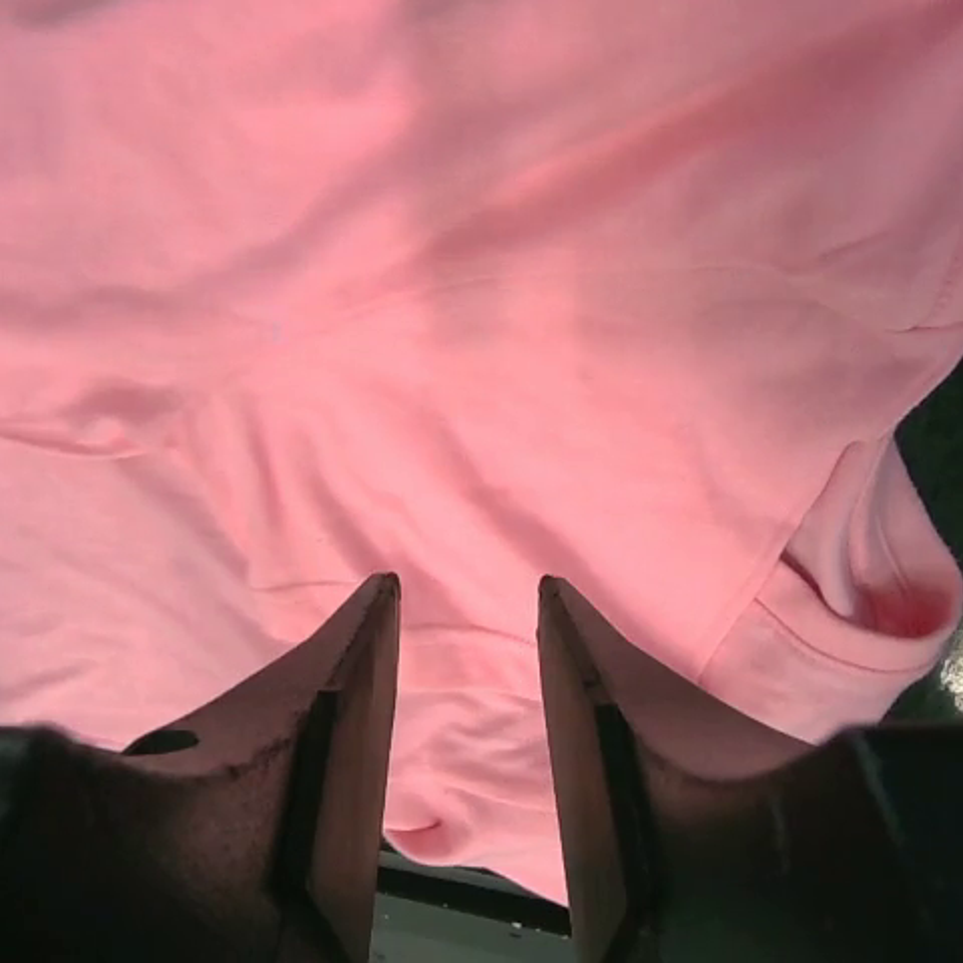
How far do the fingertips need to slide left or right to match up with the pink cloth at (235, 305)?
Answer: 0.062m left
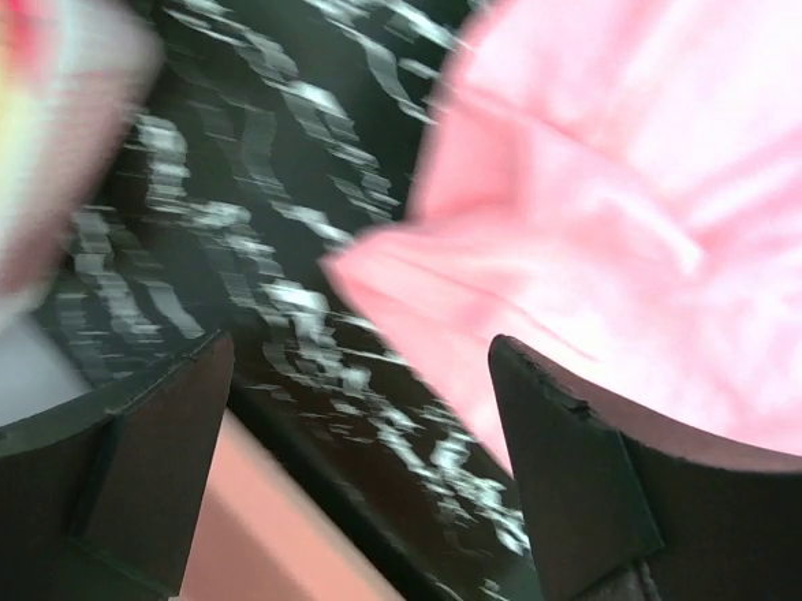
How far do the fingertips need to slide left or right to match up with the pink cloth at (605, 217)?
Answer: 0.110m right
